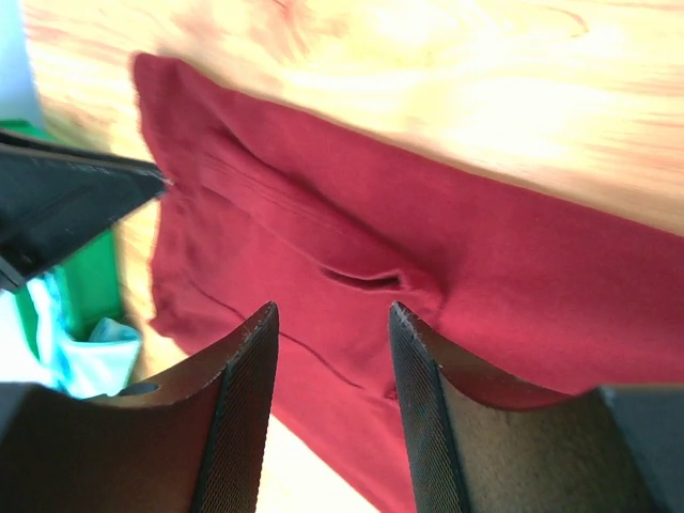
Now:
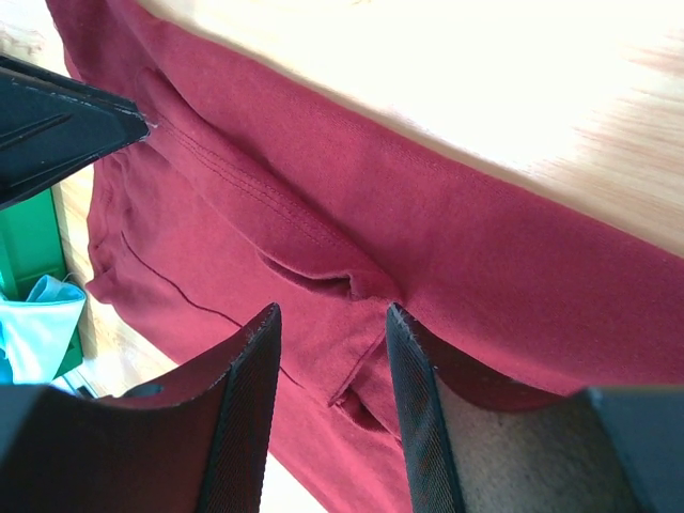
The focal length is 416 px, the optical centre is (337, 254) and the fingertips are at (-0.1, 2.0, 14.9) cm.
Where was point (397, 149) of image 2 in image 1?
[430, 171]
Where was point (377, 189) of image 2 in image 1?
[415, 205]
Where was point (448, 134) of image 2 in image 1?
[472, 156]
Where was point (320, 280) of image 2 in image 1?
[373, 280]
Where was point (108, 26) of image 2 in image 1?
[180, 97]
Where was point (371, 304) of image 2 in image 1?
[419, 295]
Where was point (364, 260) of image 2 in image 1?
[407, 262]
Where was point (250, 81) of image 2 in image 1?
[304, 130]
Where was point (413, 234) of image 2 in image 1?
[448, 239]
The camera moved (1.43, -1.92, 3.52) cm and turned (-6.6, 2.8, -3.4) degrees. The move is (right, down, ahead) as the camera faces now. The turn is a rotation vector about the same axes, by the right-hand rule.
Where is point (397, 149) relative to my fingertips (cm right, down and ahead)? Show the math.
In image 1: (430, 171)
Lens distortion: small
Without the rotation = (430, 171) rotated by (6.6, -2.8, 3.4) degrees = (418, 126)
Disparity in y = 126 - 149 = -23 px
Pixels from centre = 126 - 254 = -128 px
Depth = (focal length × move down - pixels from centre × move ahead) / disparity = (416 × (-1.92) - (-128) × 3.52) / (-23) = (-798.72 - (-450.56)) / (-23) = -348.16 / (-23) = 15.1 cm
Right of the camera = (x - centre x) × depth / focal length = (397 - 337) × 15.1 / 416 = 2.2 cm
Down from the camera = (y - centre y) × depth / focal length = (149 - 254) × 15.1 / 416 = -3.8 cm
Offset = (right, down, depth) - fingertips = (2.2, -3.8, 15.1) - (-0.1, 2.0, 14.9) = (2.3, -5.8, 0.2) cm
Is that point where the fingertips would close? no
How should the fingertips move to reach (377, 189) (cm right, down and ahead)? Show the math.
In image 1: (415, 205)
Lens distortion: small
Without the rotation = (415, 205) rotated by (6.6, -2.8, 3.4) degrees = (400, 160)
Disparity in y = 160 - 189 = -29 px
Pixels from centre = 160 - 254 = -94 px
Depth = (focal length × move down - pixels from centre × move ahead) / disparity = (416 × (-1.92) - (-94) × 3.52) / (-29) = (-798.72 - (-330.88)) / (-29) = -467.84 / (-29) = 16.1 cm
Right of the camera = (x - centre x) × depth / focal length = (377 - 337) × 16.1 / 416 = 1.5 cm
Down from the camera = (y - centre y) × depth / focal length = (189 - 254) × 16.1 / 416 = -2.5 cm
Offset = (right, down, depth) - fingertips = (1.5, -2.5, 16.1) - (-0.1, 2.0, 14.9) = (1.6, -4.5, 1.2) cm
Is that point where the fingertips would close? no
